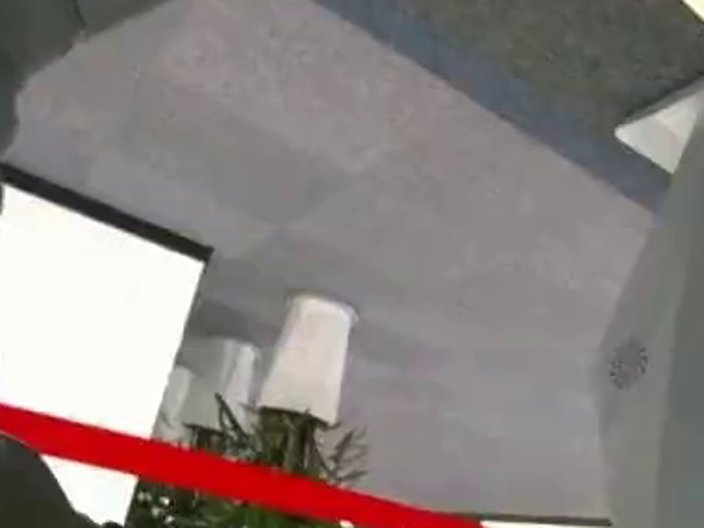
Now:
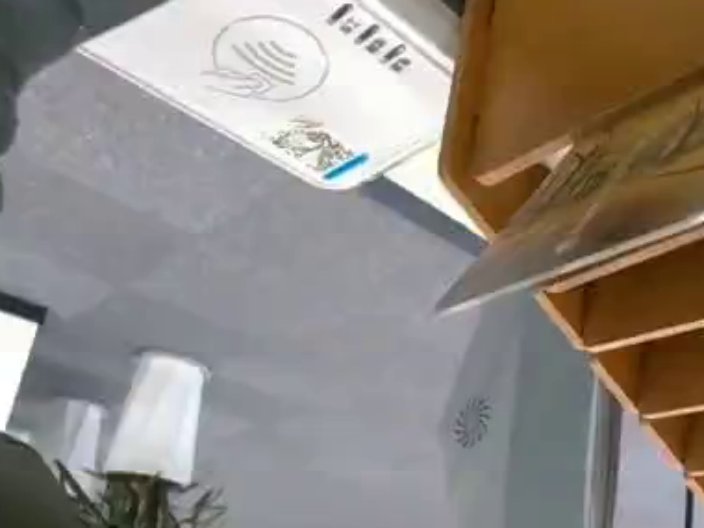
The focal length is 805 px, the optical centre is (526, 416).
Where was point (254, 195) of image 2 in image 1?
[413, 133]
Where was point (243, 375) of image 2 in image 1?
[391, 320]
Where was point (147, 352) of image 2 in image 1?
[300, 295]
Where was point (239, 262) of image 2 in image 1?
[394, 203]
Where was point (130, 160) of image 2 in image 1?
[297, 97]
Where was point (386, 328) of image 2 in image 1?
[532, 275]
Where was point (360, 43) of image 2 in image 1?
out of view
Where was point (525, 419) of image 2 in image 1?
[685, 362]
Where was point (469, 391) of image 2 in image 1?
[626, 333]
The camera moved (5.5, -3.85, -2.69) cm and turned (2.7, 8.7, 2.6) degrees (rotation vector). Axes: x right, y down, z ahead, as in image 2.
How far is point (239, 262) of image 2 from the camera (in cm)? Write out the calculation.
Match in image 1: (394, 203)
Lens distortion: small
Without the rotation = (394, 203) rotated by (-2.7, -8.7, -2.6) degrees = (257, 245)
Disparity in x = 257 − 239 = 18 px
Pixels from centre = 257 − 526 = -269 px
Depth = (focal length × move right − pixels from centre × move ahead) / disparity = (805 × 5.5 − (-269) × (-2.69)) / 18 = (4427.5 − 723.61) / 18 = 3703.89 / 18 = 205.8 cm
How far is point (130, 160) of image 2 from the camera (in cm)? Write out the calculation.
Match in image 1: (297, 97)
Lens distortion: small
Without the rotation = (297, 97) rotated by (-2.7, -8.7, -2.6) degrees = (149, 137)
Disparity in y = 137 − 160 = -23 px
Pixels from centre = 137 − 416 = -279 px
Depth = (focal length × move down − pixels from centre × move ahead) / disparity = (805 × (-3.85) − (-279) × (-2.69)) / (-23) = (-3099.25 − 750.51) / (-23) = -3849.76 / (-23) = 167.4 cm
